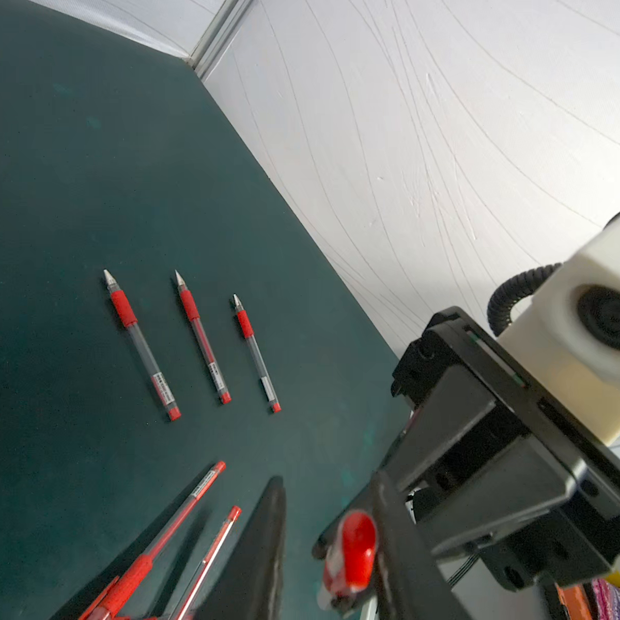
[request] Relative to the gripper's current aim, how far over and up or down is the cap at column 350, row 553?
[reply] right by 0.5 centimeters, down by 0.2 centimeters
